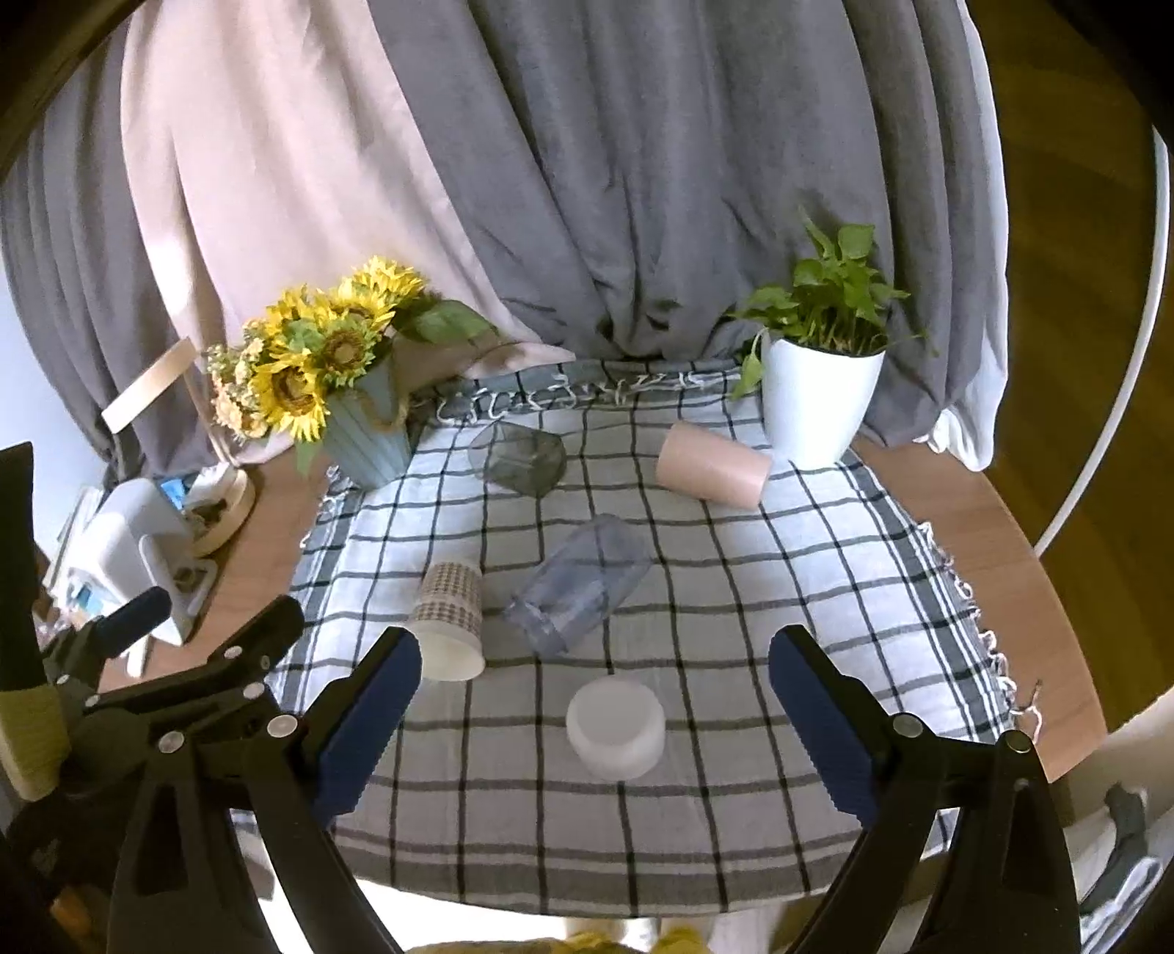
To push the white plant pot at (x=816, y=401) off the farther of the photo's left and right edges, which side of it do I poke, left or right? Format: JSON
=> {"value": "right"}
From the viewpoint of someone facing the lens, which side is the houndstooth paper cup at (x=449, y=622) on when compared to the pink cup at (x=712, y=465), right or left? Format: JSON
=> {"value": "right"}
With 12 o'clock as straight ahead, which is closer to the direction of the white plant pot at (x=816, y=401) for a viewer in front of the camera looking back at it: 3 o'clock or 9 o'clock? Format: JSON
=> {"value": "9 o'clock"}
